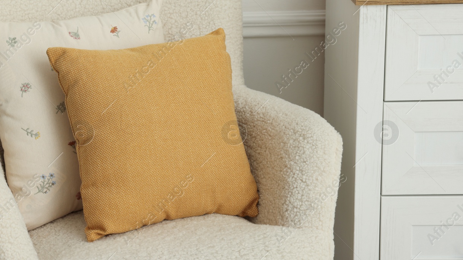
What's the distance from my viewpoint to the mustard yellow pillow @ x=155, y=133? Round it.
152 centimeters.
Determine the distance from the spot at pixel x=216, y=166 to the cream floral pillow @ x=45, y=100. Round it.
39 centimeters.
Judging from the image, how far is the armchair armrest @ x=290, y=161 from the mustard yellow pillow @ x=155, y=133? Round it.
29 centimeters.
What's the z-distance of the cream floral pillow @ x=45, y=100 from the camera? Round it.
159 centimeters.
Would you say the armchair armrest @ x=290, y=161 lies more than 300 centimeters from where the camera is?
No.
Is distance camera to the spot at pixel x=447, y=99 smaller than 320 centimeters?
Yes.
